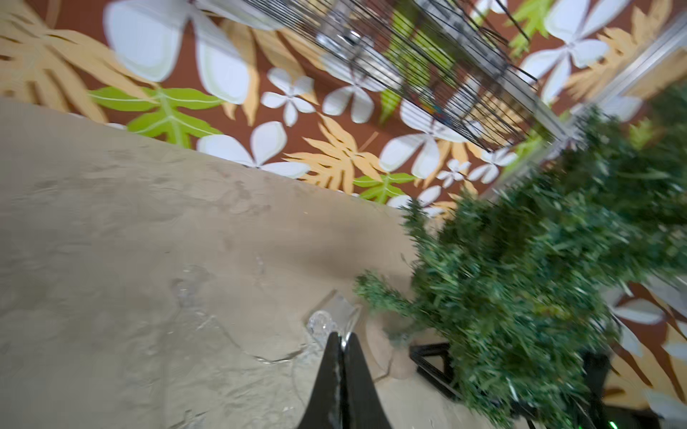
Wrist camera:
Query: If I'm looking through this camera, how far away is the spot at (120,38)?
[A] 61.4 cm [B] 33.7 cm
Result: B
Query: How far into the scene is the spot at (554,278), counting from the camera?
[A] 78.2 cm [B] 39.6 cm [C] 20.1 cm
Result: C
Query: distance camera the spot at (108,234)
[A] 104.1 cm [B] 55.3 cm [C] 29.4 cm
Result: C
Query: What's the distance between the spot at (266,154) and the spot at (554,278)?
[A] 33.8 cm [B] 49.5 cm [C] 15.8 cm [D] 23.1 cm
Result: B
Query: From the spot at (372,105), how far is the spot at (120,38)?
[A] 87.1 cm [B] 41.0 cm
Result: B
